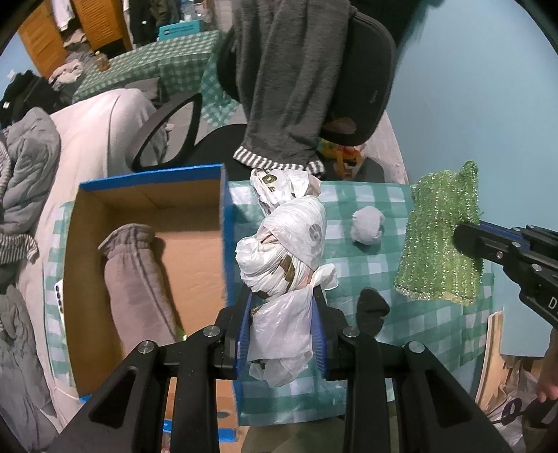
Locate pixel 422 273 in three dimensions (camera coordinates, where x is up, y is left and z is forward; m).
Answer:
(-0.034, -0.105, 0.135)

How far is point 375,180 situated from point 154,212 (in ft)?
1.446

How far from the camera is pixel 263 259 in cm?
10.1

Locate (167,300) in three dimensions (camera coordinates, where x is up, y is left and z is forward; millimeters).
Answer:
(-101, 154, 265)

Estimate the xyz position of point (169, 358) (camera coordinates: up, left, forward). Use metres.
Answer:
(-0.049, 0.041, 0.064)

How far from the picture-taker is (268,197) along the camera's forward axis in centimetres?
12.7

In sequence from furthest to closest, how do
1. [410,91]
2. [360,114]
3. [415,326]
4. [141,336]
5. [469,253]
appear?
[410,91]
[360,114]
[415,326]
[141,336]
[469,253]

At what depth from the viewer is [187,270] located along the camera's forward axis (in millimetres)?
297

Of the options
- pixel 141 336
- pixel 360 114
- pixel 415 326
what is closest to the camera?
pixel 141 336

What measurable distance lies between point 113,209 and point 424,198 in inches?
16.57

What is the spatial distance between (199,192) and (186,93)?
0.440m

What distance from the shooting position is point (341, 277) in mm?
313

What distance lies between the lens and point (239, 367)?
0.217ft

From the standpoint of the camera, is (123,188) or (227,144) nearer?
(123,188)

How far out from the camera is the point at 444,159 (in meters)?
0.521

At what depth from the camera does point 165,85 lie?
3.594ft

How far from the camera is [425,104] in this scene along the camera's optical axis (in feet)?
1.833

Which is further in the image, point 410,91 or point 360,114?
point 410,91

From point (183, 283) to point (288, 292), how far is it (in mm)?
242

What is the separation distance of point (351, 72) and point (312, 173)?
0.290 metres

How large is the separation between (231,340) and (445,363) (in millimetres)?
448

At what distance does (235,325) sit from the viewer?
0.264 ft

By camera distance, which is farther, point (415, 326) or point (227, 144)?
point (227, 144)
